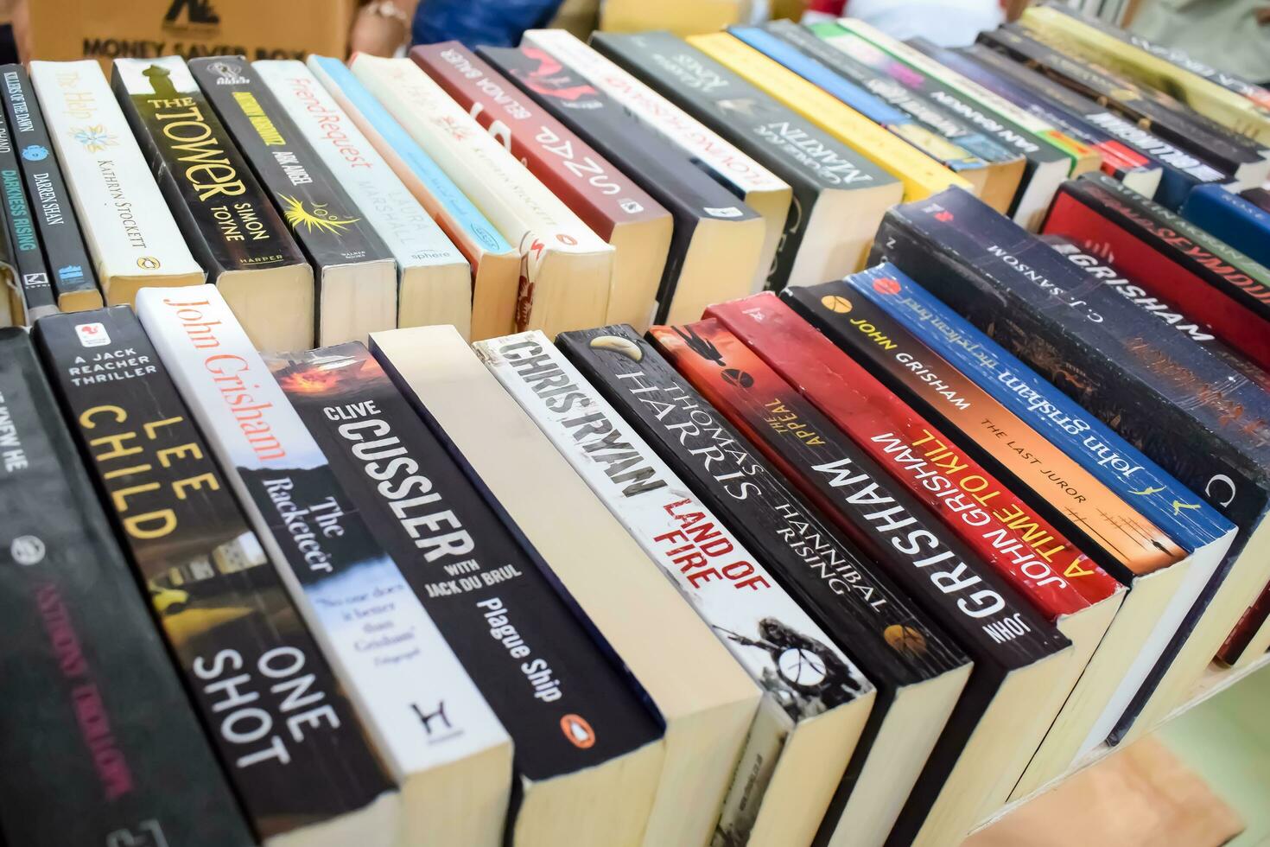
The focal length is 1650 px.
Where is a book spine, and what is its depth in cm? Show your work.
Position in the image: (207, 576)
Edges: (78, 314), (326, 817)
Apparent span = sqrt((326 - 78)**2 + (817 - 314)**2) = 561 px
True span ~ 14.9 cm
Distance from the camera = focal length * true span / apparent span = 1650 * 14.9 / 561 = 43.8 cm
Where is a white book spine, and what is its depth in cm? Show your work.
Position in the image: (320, 541)
Edges: (164, 289), (454, 758)
Apparent span = sqrt((454 - 164)**2 + (758 - 289)**2) = 551 px
True span ~ 15.0 cm
Distance from the camera = focal length * true span / apparent span = 1650 * 15.0 / 551 = 44.9 cm
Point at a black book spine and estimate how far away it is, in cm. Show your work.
Position in the image: (467, 571)
Edges: (307, 354), (608, 758)
Apparent span = sqrt((608 - 307)**2 + (758 - 354)**2) = 504 px
True span ~ 14.3 cm
Distance from the camera = focal length * true span / apparent span = 1650 * 14.3 / 504 = 46.8 cm
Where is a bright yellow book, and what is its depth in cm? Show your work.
Position in the image: (834, 117)
Edges: (691, 35), (973, 191)
Apparent span = sqrt((973 - 691)**2 + (191 - 35)**2) = 322 px
True span ~ 14.6 cm
Distance from the camera = focal length * true span / apparent span = 1650 * 14.6 / 322 = 74.8 cm
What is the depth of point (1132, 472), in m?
0.570
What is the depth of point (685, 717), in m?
0.443
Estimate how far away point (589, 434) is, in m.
0.527
